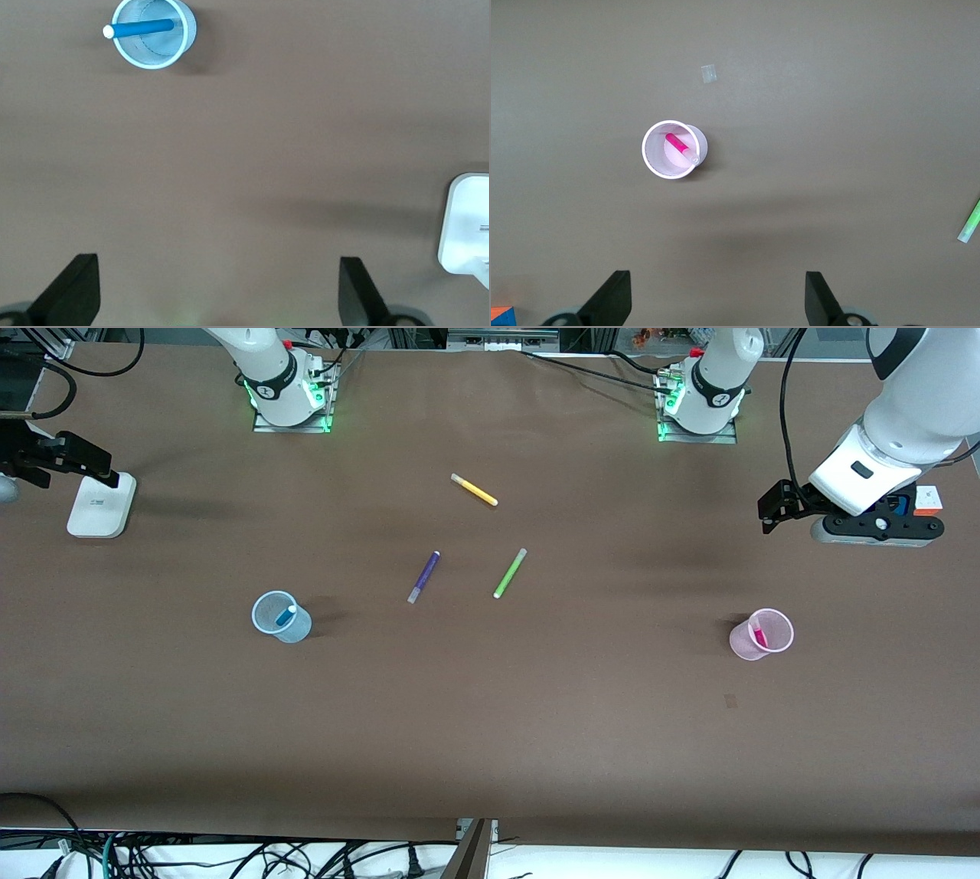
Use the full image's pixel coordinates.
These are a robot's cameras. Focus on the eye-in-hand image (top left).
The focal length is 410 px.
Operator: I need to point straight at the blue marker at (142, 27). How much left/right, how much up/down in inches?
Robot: left by 4.6 in and up by 5.0 in
